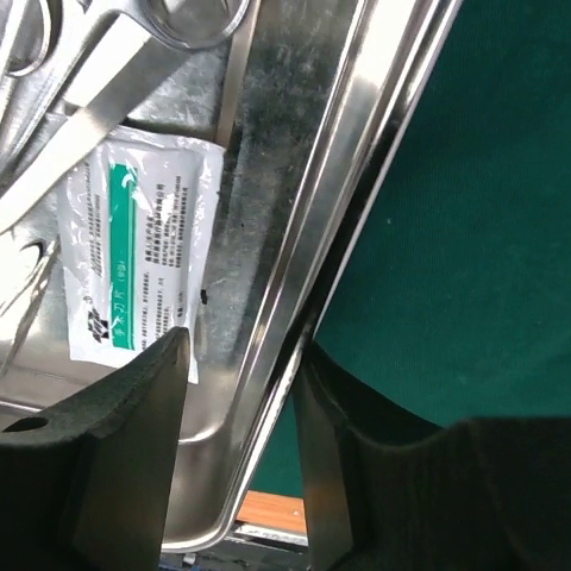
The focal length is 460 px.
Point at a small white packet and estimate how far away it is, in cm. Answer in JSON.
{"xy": [138, 201], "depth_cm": 14.2}
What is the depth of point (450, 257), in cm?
14.3
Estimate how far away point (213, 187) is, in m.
0.14
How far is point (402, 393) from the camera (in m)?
0.18
